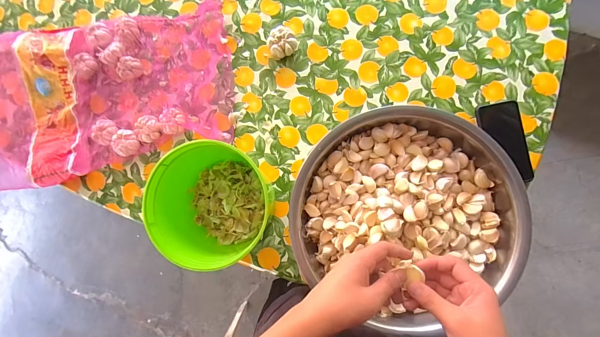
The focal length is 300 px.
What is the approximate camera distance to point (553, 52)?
0.597 meters

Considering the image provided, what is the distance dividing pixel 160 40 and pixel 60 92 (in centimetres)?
25.3

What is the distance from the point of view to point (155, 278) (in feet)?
4.414

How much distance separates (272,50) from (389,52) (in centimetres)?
25.0

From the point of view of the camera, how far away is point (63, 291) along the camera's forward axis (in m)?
1.395

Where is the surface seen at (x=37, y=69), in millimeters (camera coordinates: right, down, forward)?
(-586, -221, 662)

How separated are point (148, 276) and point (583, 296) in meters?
1.815

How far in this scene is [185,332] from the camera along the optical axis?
1.323 meters

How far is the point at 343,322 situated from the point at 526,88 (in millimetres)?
587

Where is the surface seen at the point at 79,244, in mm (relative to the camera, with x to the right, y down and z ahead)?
(-1052, 366, 1419)

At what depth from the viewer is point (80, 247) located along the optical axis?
141.4 cm

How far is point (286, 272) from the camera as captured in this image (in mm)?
621

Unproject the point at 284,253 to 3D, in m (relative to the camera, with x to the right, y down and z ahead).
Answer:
(-0.032, 0.179, 0.625)

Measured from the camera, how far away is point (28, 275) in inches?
55.42

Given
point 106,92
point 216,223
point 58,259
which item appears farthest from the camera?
point 58,259

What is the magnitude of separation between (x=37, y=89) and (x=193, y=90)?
0.357 metres

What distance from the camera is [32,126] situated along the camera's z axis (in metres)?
0.707

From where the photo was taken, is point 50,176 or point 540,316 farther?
point 540,316

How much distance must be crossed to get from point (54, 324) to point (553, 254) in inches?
86.67

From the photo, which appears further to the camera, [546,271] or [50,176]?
[546,271]

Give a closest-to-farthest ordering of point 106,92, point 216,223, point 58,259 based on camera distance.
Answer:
point 216,223 < point 106,92 < point 58,259

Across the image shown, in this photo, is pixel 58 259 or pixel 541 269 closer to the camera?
pixel 541 269

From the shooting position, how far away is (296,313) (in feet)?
1.138
